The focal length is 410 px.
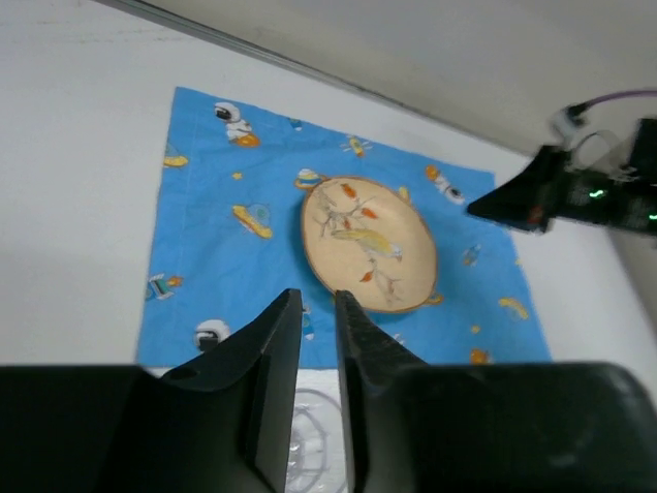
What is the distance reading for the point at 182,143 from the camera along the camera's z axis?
1.603 feet

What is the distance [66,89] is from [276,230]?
0.285 meters

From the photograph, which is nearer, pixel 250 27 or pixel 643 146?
pixel 643 146

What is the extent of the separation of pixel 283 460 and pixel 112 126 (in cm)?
47.3

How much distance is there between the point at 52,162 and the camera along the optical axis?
1.344 ft

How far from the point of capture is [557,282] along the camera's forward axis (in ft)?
2.239

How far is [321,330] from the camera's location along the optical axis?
0.445 metres

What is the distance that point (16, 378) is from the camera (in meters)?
0.033

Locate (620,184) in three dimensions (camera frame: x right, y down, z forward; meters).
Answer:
(0.311, -0.066, 0.425)

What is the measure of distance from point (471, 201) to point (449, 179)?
0.169 feet

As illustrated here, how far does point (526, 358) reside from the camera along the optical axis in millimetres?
561

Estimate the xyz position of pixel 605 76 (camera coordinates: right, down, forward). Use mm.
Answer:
(509, -311, 735)

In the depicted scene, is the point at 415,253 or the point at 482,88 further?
the point at 482,88

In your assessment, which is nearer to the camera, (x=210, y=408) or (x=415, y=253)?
(x=210, y=408)

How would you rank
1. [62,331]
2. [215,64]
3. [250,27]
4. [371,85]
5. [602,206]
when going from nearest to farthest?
[62,331]
[602,206]
[215,64]
[250,27]
[371,85]

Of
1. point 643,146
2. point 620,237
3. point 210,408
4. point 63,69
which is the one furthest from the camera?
point 620,237

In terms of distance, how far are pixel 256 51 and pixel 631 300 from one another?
815 mm

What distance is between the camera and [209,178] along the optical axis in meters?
0.479

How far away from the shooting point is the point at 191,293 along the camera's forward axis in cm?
40.4

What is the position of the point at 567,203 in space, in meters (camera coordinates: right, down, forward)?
(0.269, -0.049, 0.450)

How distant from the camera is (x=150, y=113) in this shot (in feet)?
1.614

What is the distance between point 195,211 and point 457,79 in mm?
533

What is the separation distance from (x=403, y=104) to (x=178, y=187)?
0.473 meters
